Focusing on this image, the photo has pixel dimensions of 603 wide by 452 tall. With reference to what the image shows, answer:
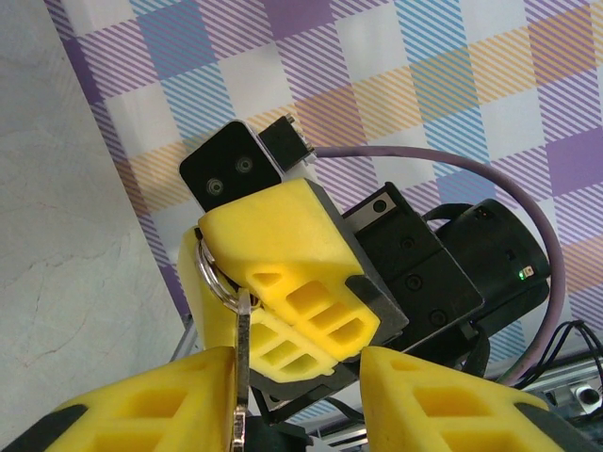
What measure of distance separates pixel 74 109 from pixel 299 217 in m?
0.44

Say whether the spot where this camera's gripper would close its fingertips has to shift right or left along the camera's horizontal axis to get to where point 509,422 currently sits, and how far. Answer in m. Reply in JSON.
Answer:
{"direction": "right", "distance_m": 0.033}

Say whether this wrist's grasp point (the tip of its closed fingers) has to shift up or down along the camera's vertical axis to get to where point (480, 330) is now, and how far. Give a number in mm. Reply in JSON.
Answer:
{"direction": "down", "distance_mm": 26}

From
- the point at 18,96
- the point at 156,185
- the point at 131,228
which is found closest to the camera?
the point at 18,96

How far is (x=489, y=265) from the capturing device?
0.628 ft

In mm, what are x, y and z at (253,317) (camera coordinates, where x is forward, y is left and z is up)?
(92, 11, -23)

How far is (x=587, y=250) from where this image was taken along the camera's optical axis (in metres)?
0.61

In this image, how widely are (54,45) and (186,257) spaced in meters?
0.47

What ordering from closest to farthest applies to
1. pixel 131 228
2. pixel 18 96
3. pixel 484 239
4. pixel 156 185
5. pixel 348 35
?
pixel 484 239 → pixel 18 96 → pixel 131 228 → pixel 348 35 → pixel 156 185

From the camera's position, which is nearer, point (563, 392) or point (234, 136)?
point (234, 136)

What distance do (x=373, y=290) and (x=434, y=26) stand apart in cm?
55.1

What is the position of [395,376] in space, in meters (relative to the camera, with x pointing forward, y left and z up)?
(0.073, -0.020, -0.030)

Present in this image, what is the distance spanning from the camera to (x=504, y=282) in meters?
0.19

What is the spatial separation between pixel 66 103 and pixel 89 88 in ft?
0.45

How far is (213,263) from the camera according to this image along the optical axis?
3.23 inches

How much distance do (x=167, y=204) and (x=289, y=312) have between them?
0.52m

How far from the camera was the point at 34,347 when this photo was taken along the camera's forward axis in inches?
10.46

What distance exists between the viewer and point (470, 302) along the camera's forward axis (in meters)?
0.13

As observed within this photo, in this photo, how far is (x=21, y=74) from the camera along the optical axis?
34.8 centimetres

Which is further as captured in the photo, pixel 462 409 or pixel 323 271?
pixel 323 271

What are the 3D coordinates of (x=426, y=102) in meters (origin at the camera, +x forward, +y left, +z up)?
(0.548, -0.194, 0.186)

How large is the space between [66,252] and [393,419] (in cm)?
34.8

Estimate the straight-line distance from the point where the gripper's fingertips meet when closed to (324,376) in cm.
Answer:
3.4

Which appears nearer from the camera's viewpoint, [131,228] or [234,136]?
[234,136]

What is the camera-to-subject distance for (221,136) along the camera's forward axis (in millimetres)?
175

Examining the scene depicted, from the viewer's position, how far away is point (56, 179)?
0.35m

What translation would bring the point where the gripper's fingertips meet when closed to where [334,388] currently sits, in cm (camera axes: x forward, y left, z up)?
(4.0, -1.3, -2.3)
